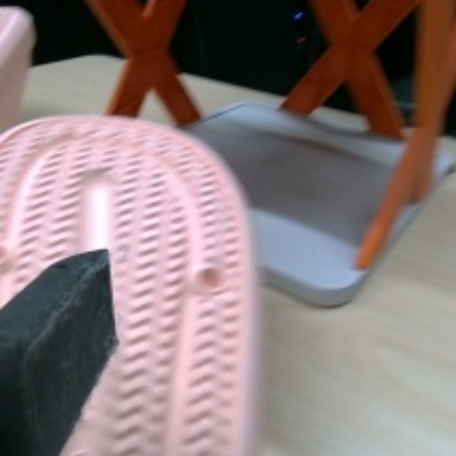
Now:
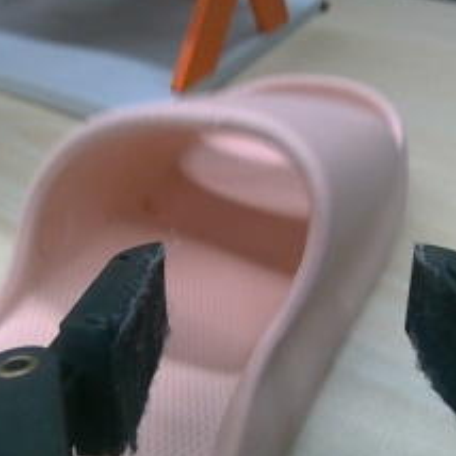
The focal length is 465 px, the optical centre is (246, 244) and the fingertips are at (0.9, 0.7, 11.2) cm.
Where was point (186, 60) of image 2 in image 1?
[373, 243]
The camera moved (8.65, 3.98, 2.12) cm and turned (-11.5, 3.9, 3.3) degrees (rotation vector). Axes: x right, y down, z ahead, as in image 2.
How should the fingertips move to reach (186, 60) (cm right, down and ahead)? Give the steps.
Match in image 1: (373, 243)
Lens distortion: small
Corrected for the turn = (373, 243) rotated by (11.5, -3.9, -3.3) degrees = (339, 143)
Shift in x = 339 - 186 = 153 px
Pixels from centre = 339 - 246 = 93 px
Depth = (focal length × move right - pixels from centre × move ahead) / shift = (465 × 8.65 - 93 × 2.12) / 153 = (4022.25 - 197.16) / 153 = 3825.09 / 153 = 25.0 cm
Right of the camera = (x - centre x) × depth / focal length = (186 - 246) × 25.0 / 465 = -3.2 cm
Down from the camera = (y - centre y) × depth / focal length = (60 - 244) × 25.0 / 465 = -9.9 cm
Offset = (right, down, depth) - fingertips = (-3.2, -9.9, 25.0) - (0.9, 0.7, 11.2) = (-4.1, -10.6, 13.8) cm
Between the fingers? no
